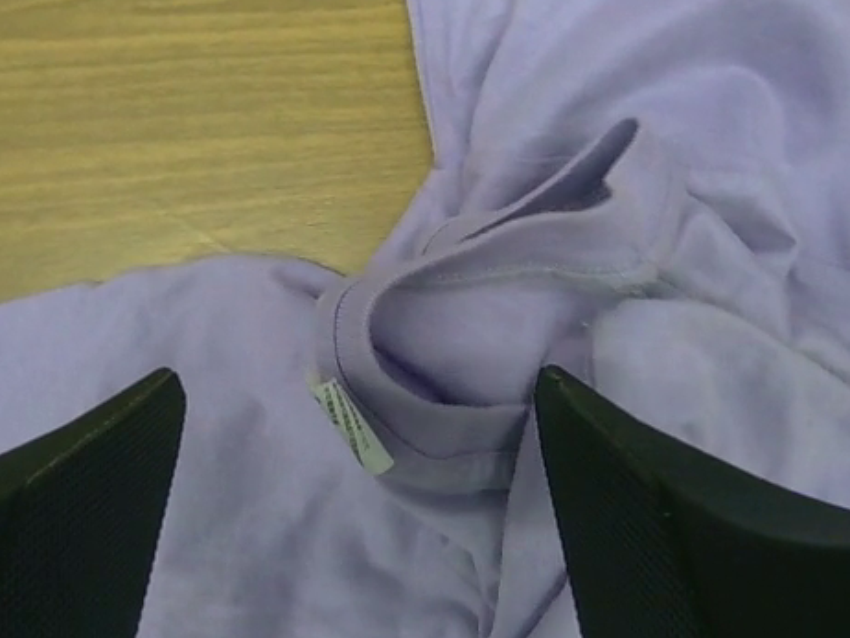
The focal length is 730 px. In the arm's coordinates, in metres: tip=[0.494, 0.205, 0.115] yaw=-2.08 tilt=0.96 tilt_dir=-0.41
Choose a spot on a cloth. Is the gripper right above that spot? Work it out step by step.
Cloth: at (692, 59)
Spot straight below the gripper: (369, 380)
Error right in the image ≈ 0.088 m
Error up in the image ≈ 0.090 m
Image right, in the arm's axes = (cos(yaw), sin(yaw)) = (cos(-2.08), sin(-2.08)) = (-0.487, -0.873)
Image up, in the arm's axes = (-sin(yaw), cos(yaw)) = (0.873, -0.487)
Move = error right × image right + error up × image up = 0.088 × (-0.487, -0.873) + 0.090 × (0.873, -0.487) = (0.036, -0.121) m
New position = tip + move = (0.494, 0.205) + (0.036, -0.121) = (0.530, 0.084) m
Distance to move = √(0.036² + (-0.121)²) = 0.126 m
Lined up (within 0.02 m)? 0.126 ≥ 0.02, so no
